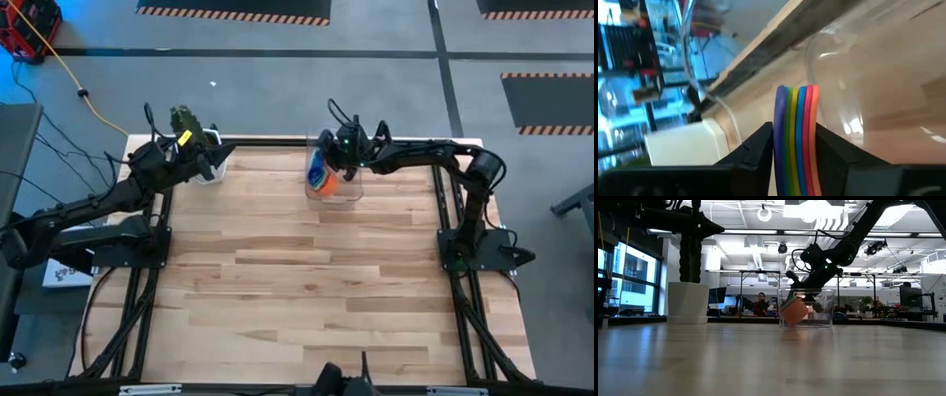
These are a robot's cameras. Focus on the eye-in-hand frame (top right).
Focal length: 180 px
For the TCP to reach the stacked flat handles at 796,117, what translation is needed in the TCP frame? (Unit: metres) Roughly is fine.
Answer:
0.00 meters right / 0.02 meters up / 0.02 meters back
